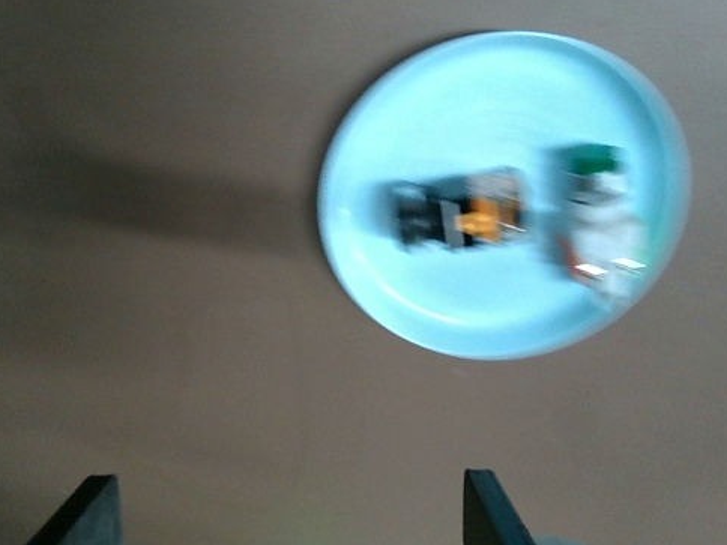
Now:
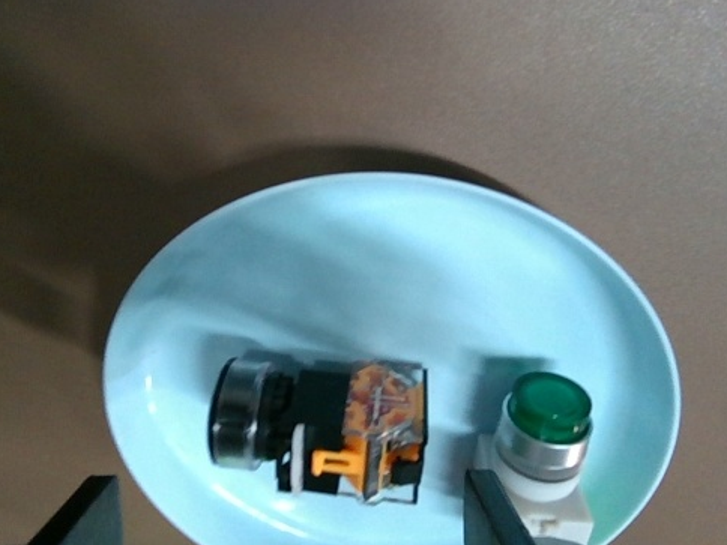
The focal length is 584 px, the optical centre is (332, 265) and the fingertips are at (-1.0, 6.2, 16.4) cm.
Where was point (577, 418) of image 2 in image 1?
[615, 157]
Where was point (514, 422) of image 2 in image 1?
[577, 174]
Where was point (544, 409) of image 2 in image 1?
[593, 155]
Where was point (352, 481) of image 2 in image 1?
[485, 237]
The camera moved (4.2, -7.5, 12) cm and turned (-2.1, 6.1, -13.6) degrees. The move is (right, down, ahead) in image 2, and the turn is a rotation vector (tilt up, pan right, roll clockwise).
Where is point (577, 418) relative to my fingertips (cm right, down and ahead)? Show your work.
In image 1: (615, 157)
Lens distortion: small
Corrected for the turn = (615, 157) rotated by (2.1, -6.1, 13.6) degrees = (562, 200)
Shift in y = 200 - 418 = -218 px
Pixels from centre = 200 - 265 = -65 px
Depth = (focal length × move down - pixels from centre × move ahead) / shift = (584 × (-7.5) - (-65) × 12) / (-218) = (-4380 - (-780)) / (-218) = -3600 / (-218) = 16.5 cm
Right of the camera = (x - centre x) × depth / focal length = (577 - 332) × 16.5 / 584 = 6.9 cm
Down from the camera = (y - centre y) × depth / focal length = (418 - 265) × 16.5 / 584 = 4.3 cm
From the fingertips = (right, down, depth) - fingertips = (6.9, 4.3, 16.5) - (-1.0, 6.2, 16.4) = (7.9, -1.9, 0.1) cm
Would closing now pinch that exact spot? no
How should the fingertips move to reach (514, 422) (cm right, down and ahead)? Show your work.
In image 1: (577, 174)
Lens distortion: small
Corrected for the turn = (577, 174) rotated by (2.1, -6.1, 13.6) degrees = (524, 207)
Shift in y = 207 - 422 = -215 px
Pixels from centre = 207 - 265 = -58 px
Depth = (focal length × move down - pixels from centre × move ahead) / shift = (584 × (-7.5) - (-58) × 12) / (-215) = (-4380 - (-696)) / (-215) = -3684 / (-215) = 17.1 cm
Right of the camera = (x - centre x) × depth / focal length = (514 - 332) × 17.1 / 584 = 5.3 cm
Down from the camera = (y - centre y) × depth / focal length = (422 - 265) × 17.1 / 584 = 4.6 cm
From the fingertips = (right, down, depth) - fingertips = (5.3, 4.6, 17.1) - (-1.0, 6.2, 16.4) = (6.3, -1.6, 0.7) cm
Would closing now pinch that exact spot? no
